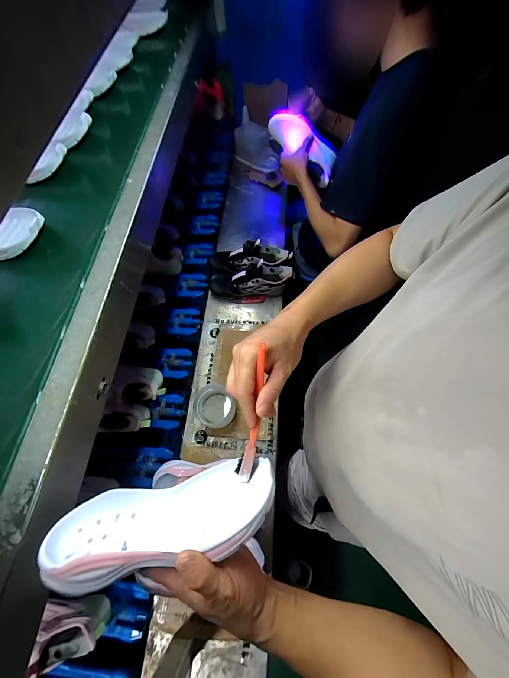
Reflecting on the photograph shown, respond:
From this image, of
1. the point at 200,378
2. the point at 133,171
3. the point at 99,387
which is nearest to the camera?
the point at 99,387

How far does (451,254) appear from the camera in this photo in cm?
24.6

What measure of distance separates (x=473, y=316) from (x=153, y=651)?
2.534 feet

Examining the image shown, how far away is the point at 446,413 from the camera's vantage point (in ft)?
0.688

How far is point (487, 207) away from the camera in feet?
0.728

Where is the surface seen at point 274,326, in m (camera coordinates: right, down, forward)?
(0.025, -0.015, 0.320)

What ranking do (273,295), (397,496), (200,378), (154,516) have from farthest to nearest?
(273,295)
(200,378)
(154,516)
(397,496)

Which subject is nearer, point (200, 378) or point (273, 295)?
point (200, 378)

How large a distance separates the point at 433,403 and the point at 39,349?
463 millimetres

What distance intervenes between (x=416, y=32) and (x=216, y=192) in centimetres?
72.2

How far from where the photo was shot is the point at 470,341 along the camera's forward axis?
0.196 m

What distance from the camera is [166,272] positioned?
2.864ft

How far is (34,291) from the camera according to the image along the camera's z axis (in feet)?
1.308

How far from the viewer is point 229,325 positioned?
0.764 metres

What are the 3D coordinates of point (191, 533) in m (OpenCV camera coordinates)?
(-0.067, 0.209, 0.280)

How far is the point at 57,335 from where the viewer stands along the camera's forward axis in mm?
362

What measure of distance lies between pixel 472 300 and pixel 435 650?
13.96 inches

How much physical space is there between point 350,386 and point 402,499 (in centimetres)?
12.9

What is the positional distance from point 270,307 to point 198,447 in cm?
43.6

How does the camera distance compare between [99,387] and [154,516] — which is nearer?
[154,516]

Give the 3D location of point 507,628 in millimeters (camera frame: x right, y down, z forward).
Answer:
(160, 183, 165)

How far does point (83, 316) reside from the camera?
0.369 metres

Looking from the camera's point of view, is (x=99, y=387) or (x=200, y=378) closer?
(x=99, y=387)
